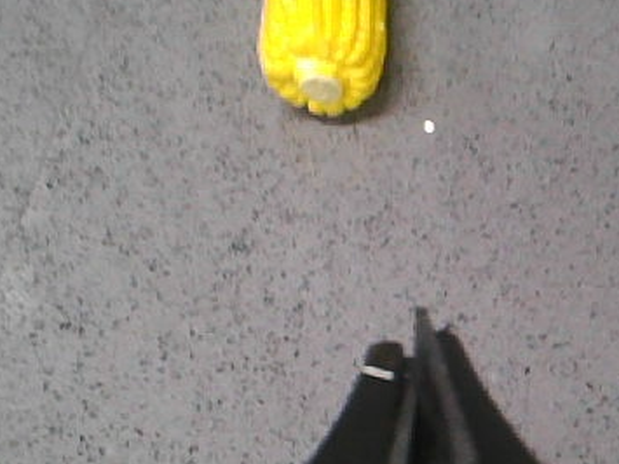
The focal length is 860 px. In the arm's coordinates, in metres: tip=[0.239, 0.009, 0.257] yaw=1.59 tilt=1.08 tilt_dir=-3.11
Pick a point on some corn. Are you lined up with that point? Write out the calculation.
Corn: at (321, 49)
Going straight down, the gripper lands: below the image
Gap right in the image ≈ -0.038 m
Gap up in the image ≈ 0.199 m
Image right, in the arm's axes = (cos(yaw), sin(yaw)) = (cos(1.59), sin(1.59)) = (-0.019, 1.000)
Image up, in the arm's axes = (-sin(yaw), cos(yaw)) = (-1.000, -0.019)
Move = gap right · image right + gap up · image up = -0.038 · (-0.019, 1.000) + 0.199 · (-1.000, -0.019) = (-0.198, -0.042) m
New position = tip + move = (0.239, 0.009) + (-0.198, -0.042) = (0.041, -0.033) m
Length of the move = √((-0.198)² + (-0.042)²) = 0.202 m
Lined up (within 0.02 m)? 0.202 ≥ 0.02, so no
